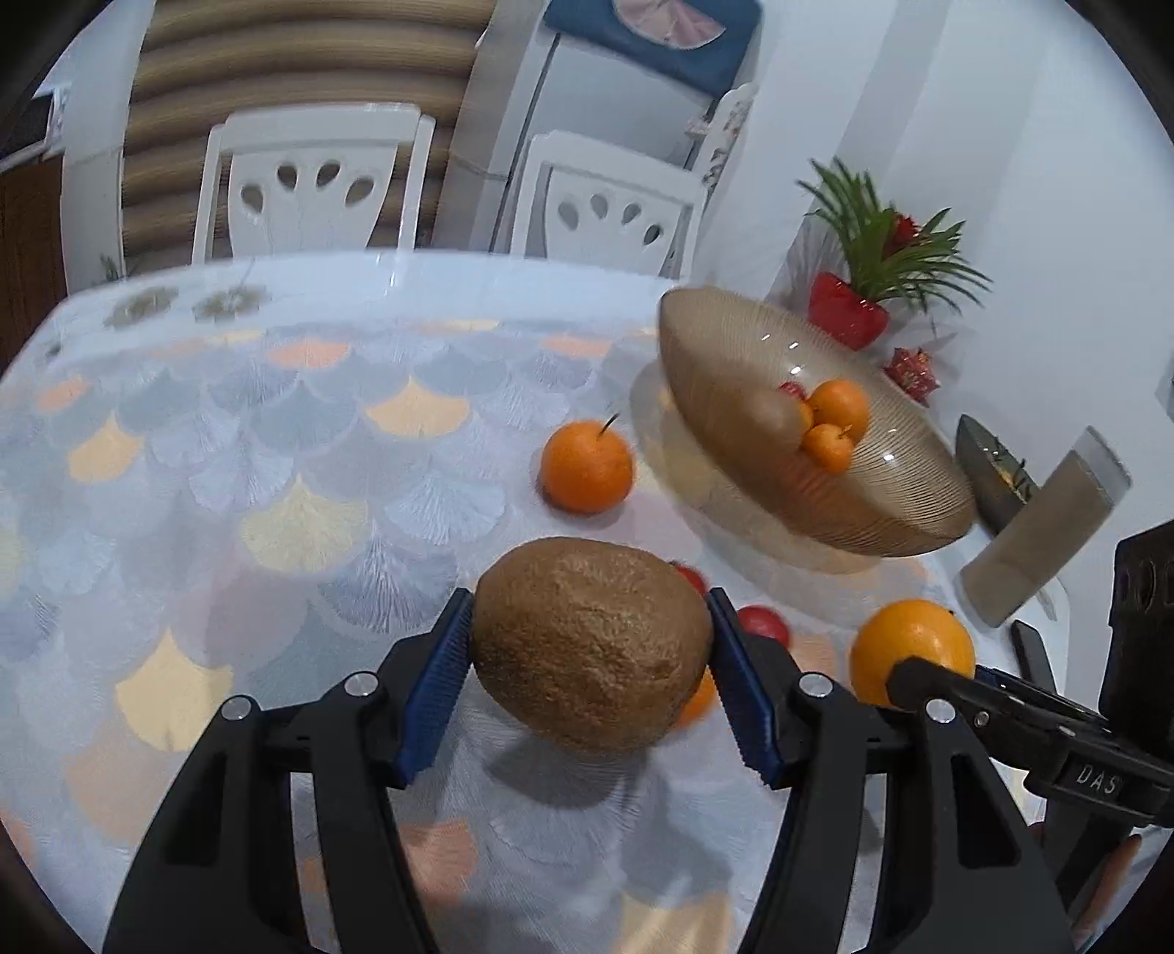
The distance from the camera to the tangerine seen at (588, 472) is 0.199 m.
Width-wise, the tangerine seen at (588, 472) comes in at 0.044 m.
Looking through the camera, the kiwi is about 0.088 m away.
